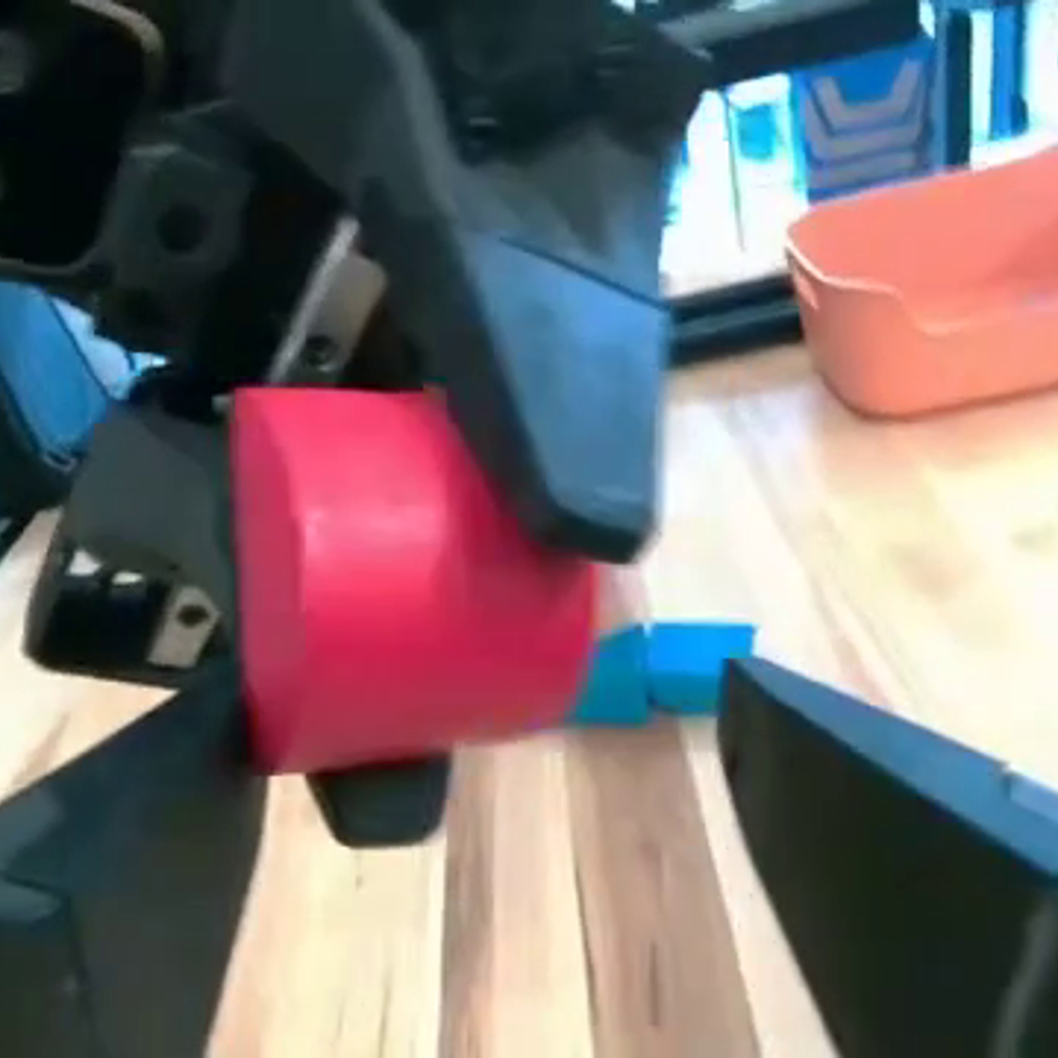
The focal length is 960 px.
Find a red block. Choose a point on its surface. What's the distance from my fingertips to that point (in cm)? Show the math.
Where the fingertips would meet: at (510, 697), depth ≈ 10.9 cm
Red block: at (415, 618), depth ≈ 8.3 cm
Forward = object depth − fingertip depth = 8.3 − 10.9 = -2.6 cm
Right of the fingertips ≈ -1.1 cm
Down from the fingertips ≈ -1.1 cm
Straight-line distance = √(forward² + right² + down²) = √((-2.6)² + (-1.1)² + (-1.1)²) = 3.0 cm
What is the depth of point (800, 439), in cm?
49.3
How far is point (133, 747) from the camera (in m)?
0.081
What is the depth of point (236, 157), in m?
0.138
